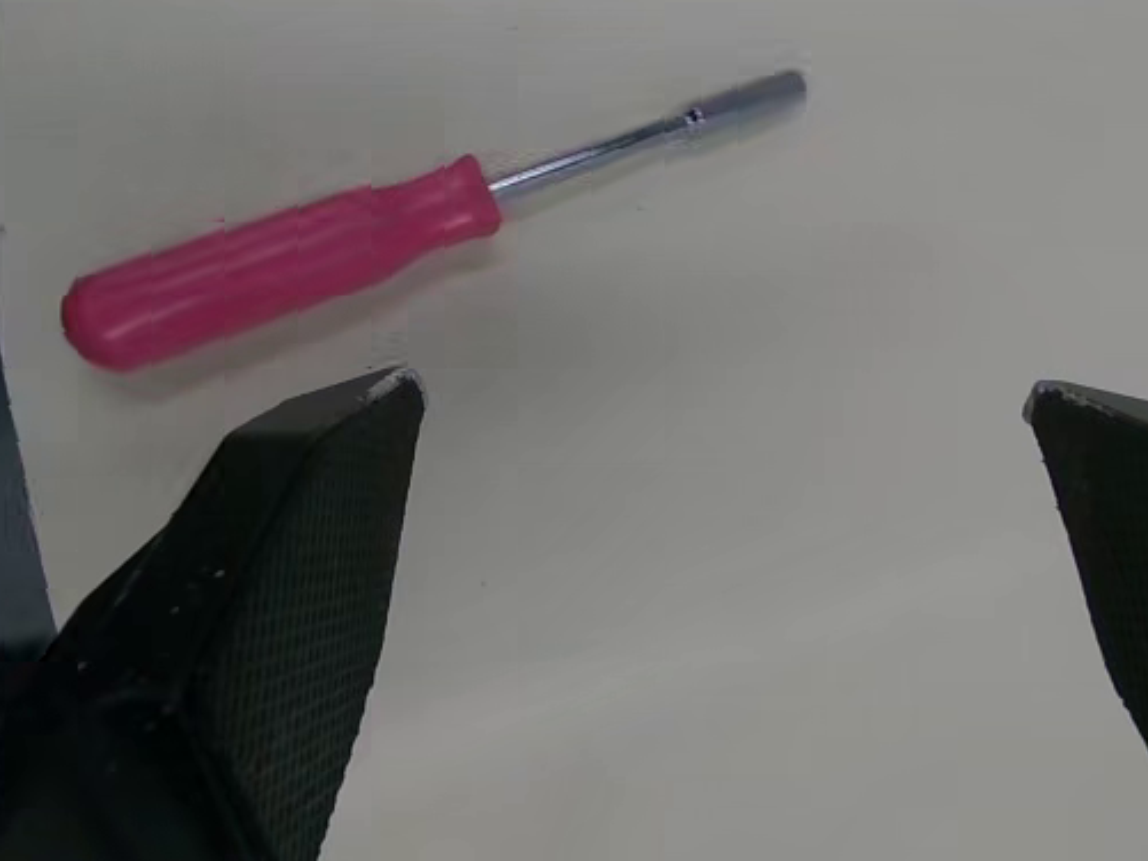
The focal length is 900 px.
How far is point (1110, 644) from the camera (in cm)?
8.5
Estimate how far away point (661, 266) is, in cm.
21.1
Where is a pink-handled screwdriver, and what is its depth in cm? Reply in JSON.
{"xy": [152, 307], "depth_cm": 16.3}
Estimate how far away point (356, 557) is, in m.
0.079
